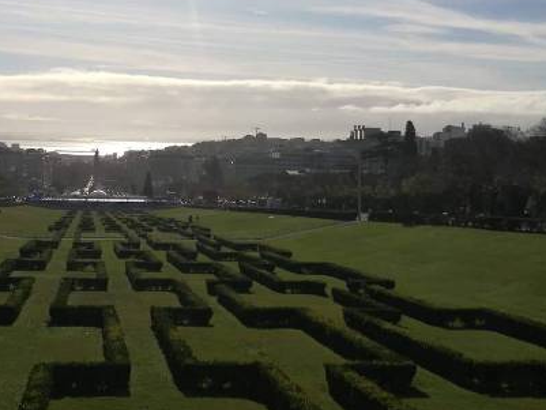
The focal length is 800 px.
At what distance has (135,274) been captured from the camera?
36397mm

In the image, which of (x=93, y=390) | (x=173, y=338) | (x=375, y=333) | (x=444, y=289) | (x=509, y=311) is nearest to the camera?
(x=93, y=390)

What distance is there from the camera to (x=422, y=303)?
101 feet

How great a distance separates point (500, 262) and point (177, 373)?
2749 cm

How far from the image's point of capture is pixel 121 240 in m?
61.3

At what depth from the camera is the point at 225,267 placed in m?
43.7

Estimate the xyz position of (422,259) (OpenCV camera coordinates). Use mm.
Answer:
(8528, 3176, 48280)

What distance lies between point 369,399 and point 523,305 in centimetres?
1888

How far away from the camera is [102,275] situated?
35.6 metres

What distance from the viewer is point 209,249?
179ft

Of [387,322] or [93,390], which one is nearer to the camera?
[93,390]

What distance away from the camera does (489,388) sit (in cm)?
2028

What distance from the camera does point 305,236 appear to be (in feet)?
228

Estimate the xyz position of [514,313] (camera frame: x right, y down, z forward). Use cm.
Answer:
(846, 390, 3014)

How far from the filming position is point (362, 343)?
2246 centimetres

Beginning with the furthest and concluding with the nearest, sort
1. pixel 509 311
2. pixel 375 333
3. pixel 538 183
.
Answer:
pixel 538 183 → pixel 509 311 → pixel 375 333

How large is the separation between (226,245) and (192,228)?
2019 cm

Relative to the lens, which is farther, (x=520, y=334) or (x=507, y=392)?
(x=520, y=334)

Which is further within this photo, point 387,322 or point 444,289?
point 444,289

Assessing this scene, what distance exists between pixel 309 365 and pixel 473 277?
21.0 metres

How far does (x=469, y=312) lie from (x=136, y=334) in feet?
39.2

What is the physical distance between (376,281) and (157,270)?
418 inches

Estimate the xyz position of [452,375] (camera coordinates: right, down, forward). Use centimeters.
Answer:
(446, 431, 2114)
